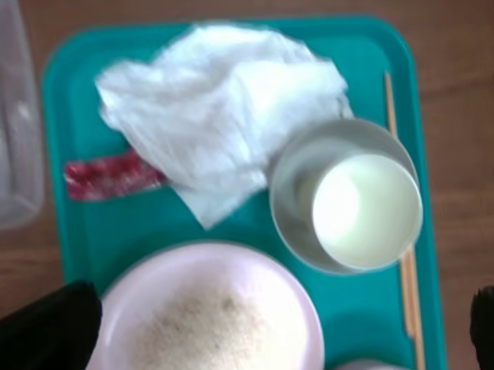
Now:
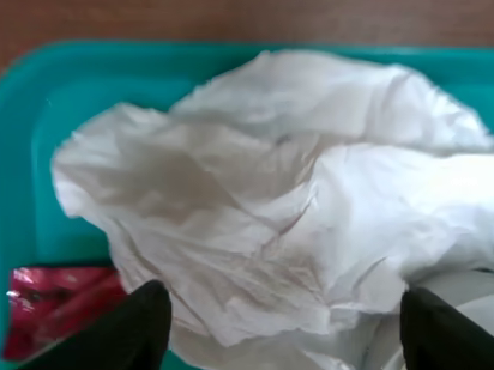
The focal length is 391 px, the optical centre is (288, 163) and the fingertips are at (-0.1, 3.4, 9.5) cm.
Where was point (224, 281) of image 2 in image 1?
[191, 141]
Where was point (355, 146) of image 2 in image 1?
[250, 65]
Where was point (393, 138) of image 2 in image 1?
[269, 61]
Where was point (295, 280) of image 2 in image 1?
[228, 131]
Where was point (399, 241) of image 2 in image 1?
[281, 114]
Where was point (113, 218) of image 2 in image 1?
[127, 114]
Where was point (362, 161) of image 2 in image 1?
[253, 68]
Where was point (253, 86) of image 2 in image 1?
[194, 44]
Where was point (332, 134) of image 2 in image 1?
[237, 61]
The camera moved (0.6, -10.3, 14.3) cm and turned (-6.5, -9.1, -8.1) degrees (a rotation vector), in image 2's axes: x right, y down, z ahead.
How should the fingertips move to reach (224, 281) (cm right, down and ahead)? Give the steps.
Same point in image 1: (191, 141)
Lens distortion: small
With the camera's turn undone = (191, 141) rotated by (6.5, 9.1, 8.1) degrees = (261, 88)
Parallax in y = 88 − 281 = -193 px
Pixels from centre = 88 − 163 = -75 px
Depth = (focal length × move down − pixels from centre × move ahead) ÷ parallax = (391 × (-10.3) − (-75) × 14.3) ÷ (-193) = (-4027.3 − (-1072.5)) ÷ (-193) = -2954.8 ÷ (-193) = 15.3 cm
Right of the camera = (x − centre x) × depth ÷ focal length = (224 − 288) × 15.3 ÷ 391 = -2.5 cm
Down from the camera = (y − centre y) × depth ÷ focal length = (281 − 163) × 15.3 ÷ 391 = 4.6 cm
Offset = (right, down, depth) − fingertips = (-2.5, 4.6, 15.3) − (-0.1, 3.4, 9.5) = (-2.4, 1.2, 5.8) cm
Is that point where the fingertips would close? no
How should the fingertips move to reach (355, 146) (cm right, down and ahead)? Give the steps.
Same point in image 1: (250, 65)
Lens distortion: small
With the camera's turn undone = (250, 65) rotated by (6.5, 9.1, 8.1) degrees = (330, 16)
Parallax in y = 16 − 146 = -130 px
Pixels from centre = 16 − 163 = -147 px
Depth = (focal length × move down − pixels from centre × move ahead) ÷ parallax = (391 × (-10.3) − (-147) × 14.3) ÷ (-130) = (-4027.3 − (-2102.1)) ÷ (-130) = -1925.2 ÷ (-130) = 14.8 cm
Right of the camera = (x − centre x) × depth ÷ focal length = (355 − 288) × 14.8 ÷ 391 = 2.5 cm
Down from the camera = (y − centre y) × depth ÷ focal length = (146 − 163) × 14.8 ÷ 391 = -0.6 cm
Offset = (right, down, depth) − fingertips = (2.5, -0.6, 14.8) − (-0.1, 3.4, 9.5) = (2.6, -4.0, 5.3) cm
Is that point where the fingertips would close? no
